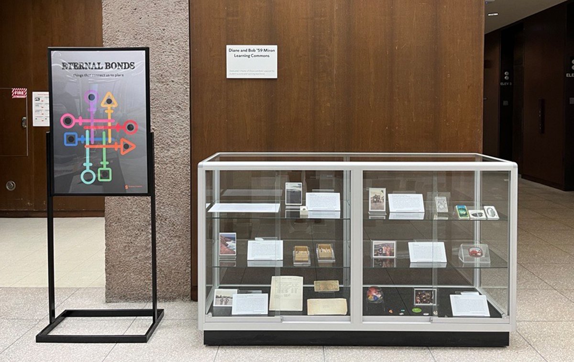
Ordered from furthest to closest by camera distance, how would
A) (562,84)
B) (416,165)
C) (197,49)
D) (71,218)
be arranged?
1. (562,84)
2. (71,218)
3. (197,49)
4. (416,165)

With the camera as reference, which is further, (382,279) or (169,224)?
(169,224)

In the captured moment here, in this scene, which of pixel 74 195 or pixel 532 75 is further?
pixel 532 75

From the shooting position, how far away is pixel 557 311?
14.4ft

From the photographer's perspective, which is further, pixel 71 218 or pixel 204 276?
pixel 71 218

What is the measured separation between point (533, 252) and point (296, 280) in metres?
3.29

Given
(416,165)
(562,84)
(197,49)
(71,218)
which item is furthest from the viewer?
(562,84)

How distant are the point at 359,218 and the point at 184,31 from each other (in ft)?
5.77

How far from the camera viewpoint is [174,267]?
4570 mm

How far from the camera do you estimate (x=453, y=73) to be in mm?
4453

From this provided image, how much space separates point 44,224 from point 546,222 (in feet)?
19.4

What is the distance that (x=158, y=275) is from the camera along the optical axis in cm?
457

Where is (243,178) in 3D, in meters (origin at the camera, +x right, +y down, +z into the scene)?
(-0.24, -0.01, 3.73)

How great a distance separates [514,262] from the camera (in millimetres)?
3672

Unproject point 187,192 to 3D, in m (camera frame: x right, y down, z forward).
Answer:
(-0.67, 0.08, 4.52)

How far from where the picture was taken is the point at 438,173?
3678mm

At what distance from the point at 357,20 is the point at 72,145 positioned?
1980 mm

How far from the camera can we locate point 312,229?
12.5 feet

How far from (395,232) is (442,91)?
1178 mm

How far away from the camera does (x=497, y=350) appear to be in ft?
12.0

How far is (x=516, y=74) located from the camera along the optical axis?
1432 centimetres

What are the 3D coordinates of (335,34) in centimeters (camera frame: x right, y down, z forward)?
(32, -97, 445)

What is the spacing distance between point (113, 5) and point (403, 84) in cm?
198
